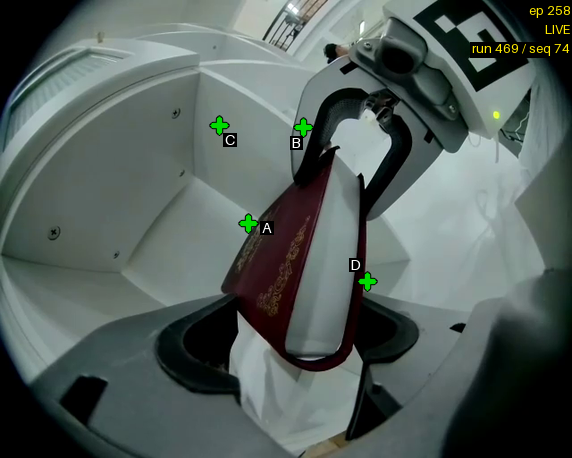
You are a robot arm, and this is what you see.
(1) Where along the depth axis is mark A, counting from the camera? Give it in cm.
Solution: 30.9 centimeters from the camera.
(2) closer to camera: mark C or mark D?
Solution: Mark C is closer to the camera.
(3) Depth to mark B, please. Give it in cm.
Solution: 9.1 centimeters, roughly.
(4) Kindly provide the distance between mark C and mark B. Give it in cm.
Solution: Around 13.2 centimeters.
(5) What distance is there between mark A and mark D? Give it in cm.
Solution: My estimate is 32.7 centimeters.
